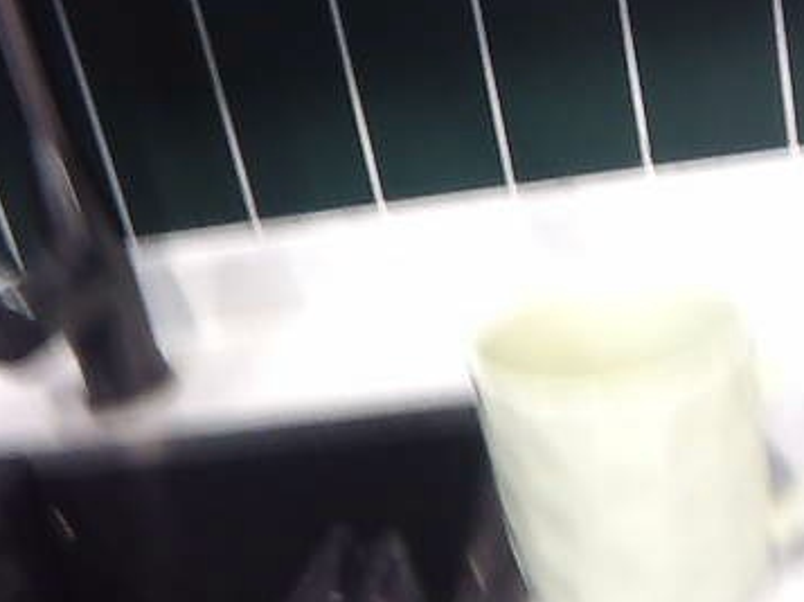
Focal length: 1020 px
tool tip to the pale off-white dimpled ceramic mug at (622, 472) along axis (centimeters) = 14.3
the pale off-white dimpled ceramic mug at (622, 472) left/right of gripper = right
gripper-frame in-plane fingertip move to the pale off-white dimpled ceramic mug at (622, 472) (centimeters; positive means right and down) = (4.9, 14.4)
